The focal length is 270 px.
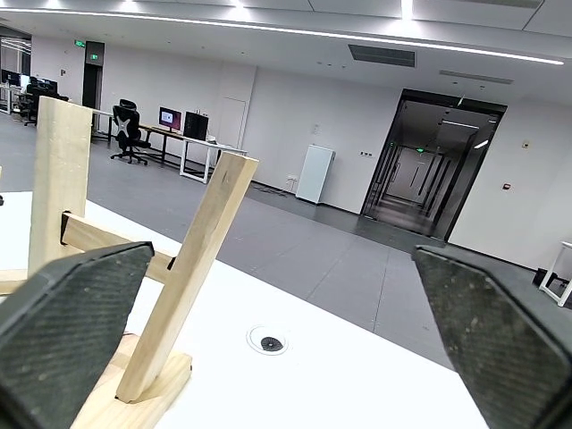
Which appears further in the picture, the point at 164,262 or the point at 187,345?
the point at 187,345

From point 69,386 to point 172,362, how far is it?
0.248 meters

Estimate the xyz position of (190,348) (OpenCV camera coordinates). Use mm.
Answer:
(-109, 136, 316)

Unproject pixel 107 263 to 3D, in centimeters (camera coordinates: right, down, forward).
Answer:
(-4.7, 0.9, 7.2)

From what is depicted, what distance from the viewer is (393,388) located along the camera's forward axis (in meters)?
0.338

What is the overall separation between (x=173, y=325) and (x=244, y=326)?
0.534ft

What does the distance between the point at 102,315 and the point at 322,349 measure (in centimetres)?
34.6

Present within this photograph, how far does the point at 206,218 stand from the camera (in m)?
0.202

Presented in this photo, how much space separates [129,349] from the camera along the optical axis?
0.284 meters

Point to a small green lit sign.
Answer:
[81, 43]

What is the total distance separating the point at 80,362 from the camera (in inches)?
2.53

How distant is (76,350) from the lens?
0.205ft

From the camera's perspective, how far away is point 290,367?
32.7 cm

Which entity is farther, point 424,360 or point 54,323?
point 424,360

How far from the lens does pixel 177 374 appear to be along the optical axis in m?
0.269

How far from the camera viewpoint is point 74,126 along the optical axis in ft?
0.755

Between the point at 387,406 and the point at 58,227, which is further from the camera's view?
the point at 387,406

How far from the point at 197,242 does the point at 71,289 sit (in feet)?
0.479
